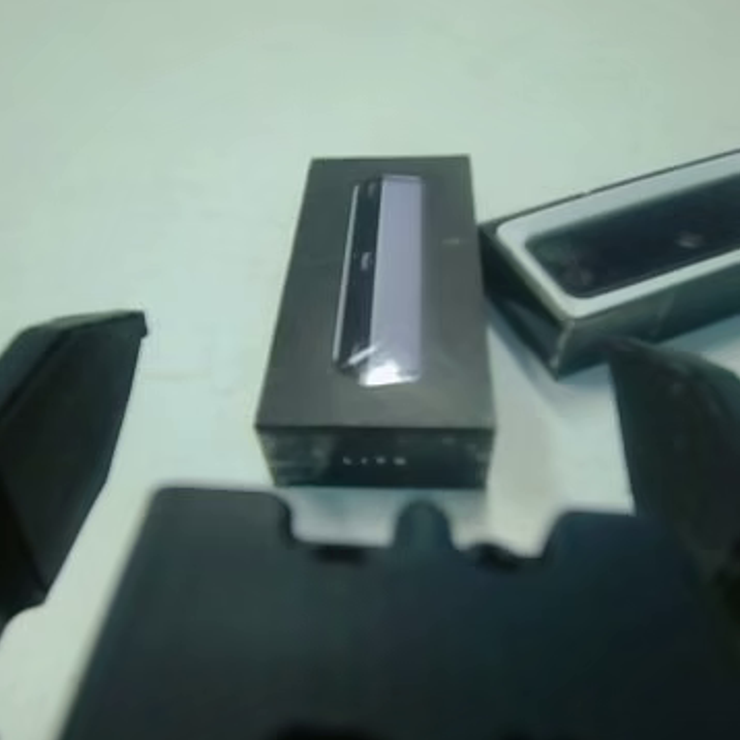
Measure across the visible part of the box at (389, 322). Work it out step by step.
Real size ≈ 5.1 cm
Opposite edges: (278, 322), (484, 322)
Size in the image = 484 - 278 = 206 px
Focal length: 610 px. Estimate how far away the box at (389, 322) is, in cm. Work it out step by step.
Distance = focal length * real size / size in the image = 610 * 5.1 / 206 = 15.1 cm
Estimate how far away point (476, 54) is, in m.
0.31
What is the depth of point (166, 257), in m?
0.22
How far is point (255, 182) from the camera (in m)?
0.24
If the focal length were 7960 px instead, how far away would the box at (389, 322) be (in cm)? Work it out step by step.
Distance = focal length * real size / size in the image = 7960 * 5.1 / 206 = 197.1 cm
